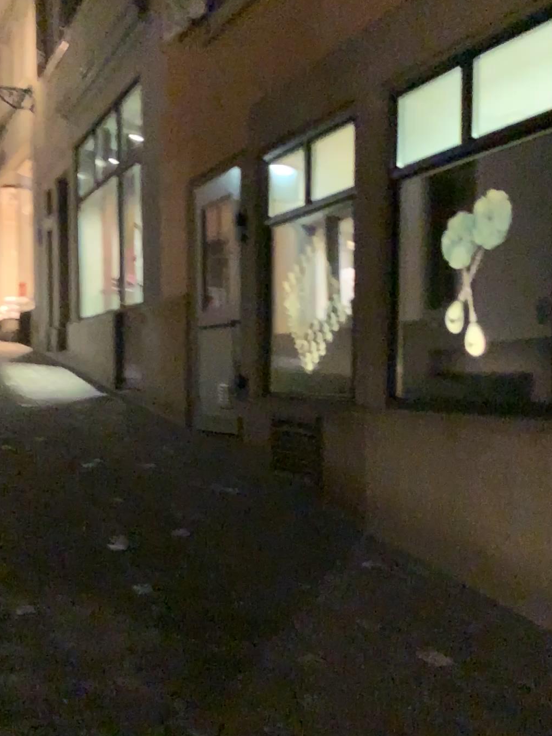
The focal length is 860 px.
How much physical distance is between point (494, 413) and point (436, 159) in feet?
4.13

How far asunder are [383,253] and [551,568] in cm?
187

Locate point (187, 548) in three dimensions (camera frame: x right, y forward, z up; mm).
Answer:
(-418, 4049, -849)

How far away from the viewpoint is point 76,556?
12.7 ft

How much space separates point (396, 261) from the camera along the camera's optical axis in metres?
4.46

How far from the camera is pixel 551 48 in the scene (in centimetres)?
340

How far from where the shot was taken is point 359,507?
4545mm

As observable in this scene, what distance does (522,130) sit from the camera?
11.6 feet

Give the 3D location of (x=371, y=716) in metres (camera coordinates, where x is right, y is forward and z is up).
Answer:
(0.29, 2.57, -1.05)

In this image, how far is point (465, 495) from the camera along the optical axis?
3.72 m

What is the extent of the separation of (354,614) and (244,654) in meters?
0.57

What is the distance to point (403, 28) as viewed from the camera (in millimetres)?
4206

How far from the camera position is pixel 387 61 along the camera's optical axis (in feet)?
14.2

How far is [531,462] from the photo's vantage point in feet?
11.0

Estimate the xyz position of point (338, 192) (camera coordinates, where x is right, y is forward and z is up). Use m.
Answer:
(0.35, 4.82, 0.98)

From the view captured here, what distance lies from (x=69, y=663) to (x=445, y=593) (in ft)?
5.19
